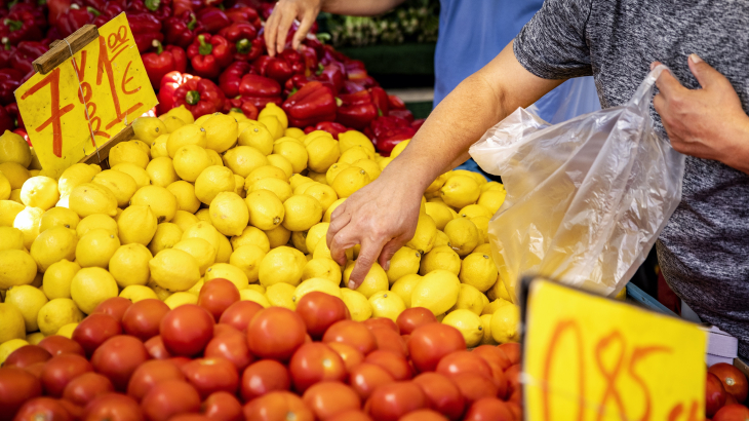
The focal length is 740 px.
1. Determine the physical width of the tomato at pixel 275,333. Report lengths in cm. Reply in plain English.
Maybe 6.2 cm.
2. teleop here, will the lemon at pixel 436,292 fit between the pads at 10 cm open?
yep
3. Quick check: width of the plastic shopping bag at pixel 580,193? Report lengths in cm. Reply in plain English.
Somewhere near 26.9 cm.
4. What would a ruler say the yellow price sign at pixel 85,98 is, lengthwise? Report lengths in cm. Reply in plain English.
I'd guess 23.9 cm.
